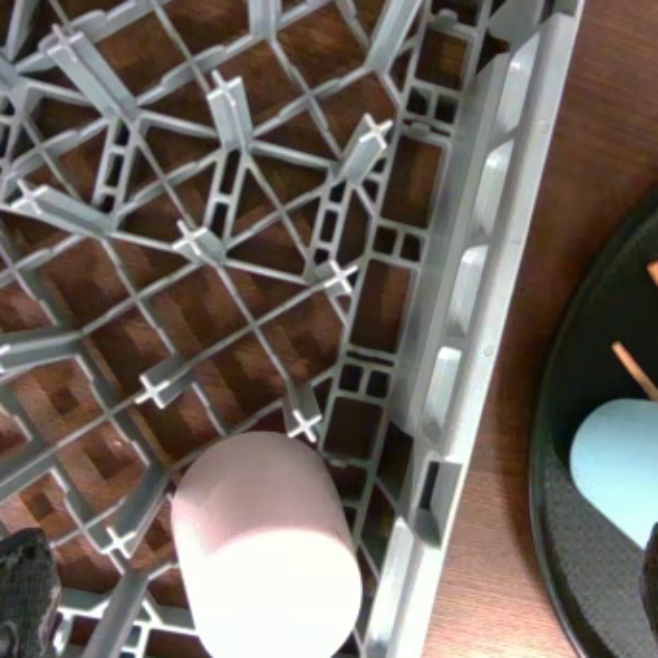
### Would a gripper nudging the blue cup straight to the image's closest side edge push it left or right?
right

### To move the blue cup off the picture by the shortest route, should it be slid right or left?
right

